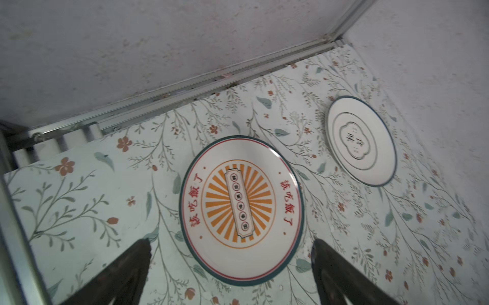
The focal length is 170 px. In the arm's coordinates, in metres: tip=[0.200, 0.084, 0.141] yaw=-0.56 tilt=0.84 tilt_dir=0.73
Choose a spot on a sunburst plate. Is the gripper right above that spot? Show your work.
Sunburst plate: pixel (240, 208)
Spot straight below the gripper: (202, 229)
Gap right in the picture ≈ 0.052 m
Gap up in the picture ≈ 0.023 m
Picture right, in the arm's axes = (cos(yaw), sin(yaw)) = (cos(-0.56), sin(-0.56)) = (0.847, -0.531)
Picture up, in the arm's axes = (-sin(yaw), cos(yaw)) = (0.531, 0.847)
Move = gap right · picture right + gap up · picture up = 0.052 · (0.847, -0.531) + 0.023 · (0.531, 0.847) = (0.056, -0.008) m
New position = tip + move = (0.200, 0.084) + (0.056, -0.008) = (0.256, 0.076) m
Length of the move = √(0.056² + (-0.008)²) = 0.057 m
Lined up (within 0.02 m)? 0.057 ≥ 0.02, so no
